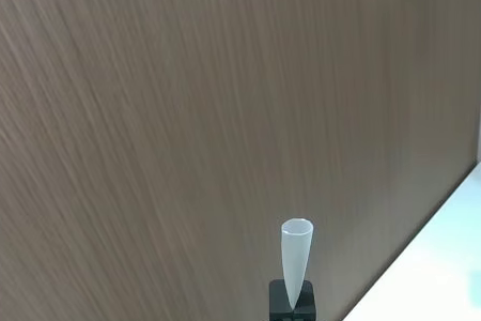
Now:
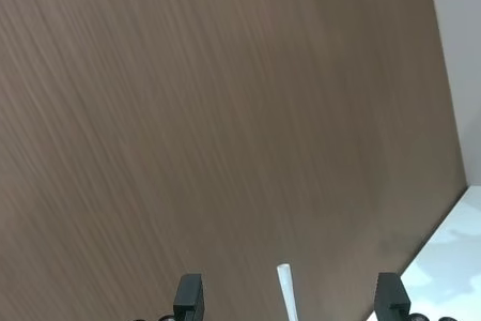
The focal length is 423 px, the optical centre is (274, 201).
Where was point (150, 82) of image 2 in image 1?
[166, 25]
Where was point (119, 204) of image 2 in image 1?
[115, 183]
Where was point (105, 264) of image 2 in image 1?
[93, 255]
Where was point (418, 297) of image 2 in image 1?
[416, 282]
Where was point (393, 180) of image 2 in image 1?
[412, 154]
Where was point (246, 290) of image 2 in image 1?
[248, 276]
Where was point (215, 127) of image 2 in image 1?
[239, 88]
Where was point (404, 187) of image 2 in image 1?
[420, 162]
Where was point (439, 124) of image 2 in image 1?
[467, 94]
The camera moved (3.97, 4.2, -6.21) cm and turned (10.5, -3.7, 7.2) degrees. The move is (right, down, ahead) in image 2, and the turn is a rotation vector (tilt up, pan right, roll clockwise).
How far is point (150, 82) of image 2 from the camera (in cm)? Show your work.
Match in image 1: (166, 25)
Lens distortion: small
Without the rotation = (166, 25) rotated by (-10.5, 3.7, -7.2) degrees = (185, 124)
Parallax in y = 124 − 82 = 42 px
Pixels from centre = 124 − 201 = -77 px
Depth = (focal length × move down − pixels from centre × move ahead) ÷ parallax = (423 × 4.2 − (-77) × (-6.21)) ÷ 42 = (1776.6 − 478.17) ÷ 42 = 1298.43 ÷ 42 = 30.9 cm
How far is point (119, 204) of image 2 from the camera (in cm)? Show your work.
Match in image 1: (115, 183)
Lens distortion: small
Without the rotation = (115, 183) rotated by (-10.5, 3.7, -7.2) degrees = (147, 279)
Parallax in y = 279 − 204 = 75 px
Pixels from centre = 279 − 201 = 78 px
Depth = (focal length × move down − pixels from centre × move ahead) ÷ parallax = (423 × 4.2 − 78 × (-6.21)) ÷ 75 = (1776.6 − (-484.38)) ÷ 75 = 2260.98 ÷ 75 = 30.1 cm
